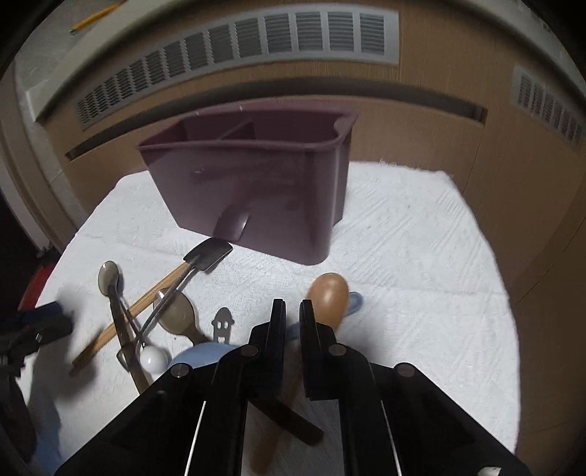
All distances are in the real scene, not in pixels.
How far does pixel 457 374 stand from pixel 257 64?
0.371 meters

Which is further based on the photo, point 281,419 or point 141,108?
point 141,108

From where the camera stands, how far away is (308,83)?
0.231m

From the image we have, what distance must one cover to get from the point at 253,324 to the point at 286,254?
63 millimetres

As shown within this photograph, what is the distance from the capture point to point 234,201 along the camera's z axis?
0.162 metres

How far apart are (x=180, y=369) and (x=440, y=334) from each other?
16.6 centimetres

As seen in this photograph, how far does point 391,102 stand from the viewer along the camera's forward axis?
0.228 meters

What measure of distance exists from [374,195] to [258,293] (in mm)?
169

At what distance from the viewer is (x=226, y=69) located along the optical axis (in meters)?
0.217

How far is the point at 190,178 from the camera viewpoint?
0.528 ft

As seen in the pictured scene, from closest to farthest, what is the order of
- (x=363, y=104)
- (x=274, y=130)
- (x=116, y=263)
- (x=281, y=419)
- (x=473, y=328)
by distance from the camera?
(x=281, y=419) < (x=473, y=328) < (x=274, y=130) < (x=116, y=263) < (x=363, y=104)

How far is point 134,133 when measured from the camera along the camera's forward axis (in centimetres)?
29.3

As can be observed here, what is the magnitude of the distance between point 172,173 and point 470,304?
27.6 centimetres

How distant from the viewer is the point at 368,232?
0.671 feet

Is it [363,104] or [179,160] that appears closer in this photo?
[179,160]

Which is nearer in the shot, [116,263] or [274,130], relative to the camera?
[274,130]

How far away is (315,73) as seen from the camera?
21.6 cm

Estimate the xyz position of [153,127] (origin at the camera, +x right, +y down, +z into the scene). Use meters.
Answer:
(-0.231, -0.200, 0.286)

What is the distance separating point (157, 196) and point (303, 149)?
267mm

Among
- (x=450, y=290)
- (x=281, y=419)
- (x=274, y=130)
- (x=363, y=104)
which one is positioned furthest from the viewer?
(x=363, y=104)

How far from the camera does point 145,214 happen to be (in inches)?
10.14

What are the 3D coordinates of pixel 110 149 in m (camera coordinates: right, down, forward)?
(-0.369, -0.198, 0.315)

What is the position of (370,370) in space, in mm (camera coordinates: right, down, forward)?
(27, 43, 67)
